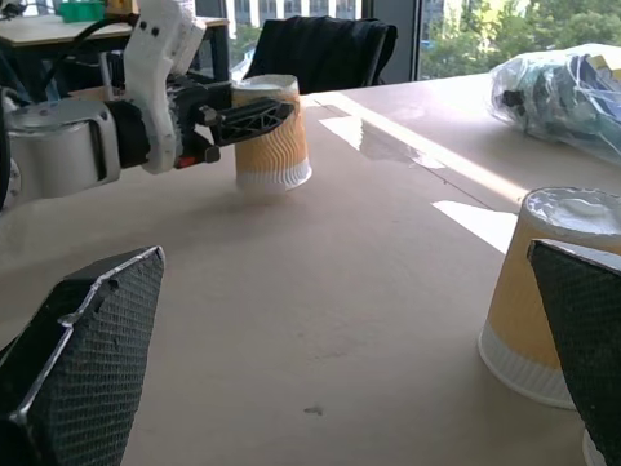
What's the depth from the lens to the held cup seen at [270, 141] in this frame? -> 41.7 cm
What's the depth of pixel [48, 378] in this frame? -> 6.1 cm
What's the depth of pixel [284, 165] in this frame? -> 43.1 cm
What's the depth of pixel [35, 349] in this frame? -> 6.4 cm
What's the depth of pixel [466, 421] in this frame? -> 23.7 cm
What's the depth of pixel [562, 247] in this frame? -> 9.4 cm
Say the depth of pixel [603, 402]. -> 8.0 cm
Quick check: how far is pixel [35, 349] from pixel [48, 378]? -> 0.5 cm
